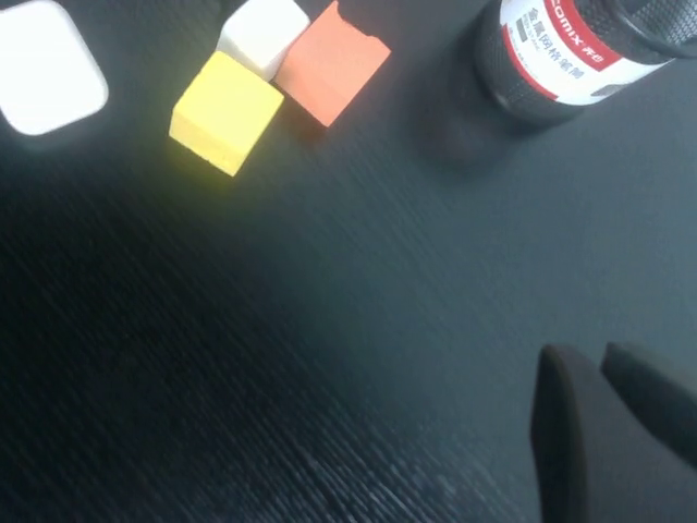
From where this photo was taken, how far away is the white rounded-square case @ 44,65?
I'd say 10.6 inches.

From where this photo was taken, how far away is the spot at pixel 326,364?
I'd say 12.0 inches.

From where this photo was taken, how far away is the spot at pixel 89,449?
I'd say 10.3 inches.

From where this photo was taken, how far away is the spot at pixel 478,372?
I'd say 13.4 inches.

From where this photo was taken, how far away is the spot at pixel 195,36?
I'd say 12.1 inches.

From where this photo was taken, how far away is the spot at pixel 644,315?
I'd say 15.2 inches.

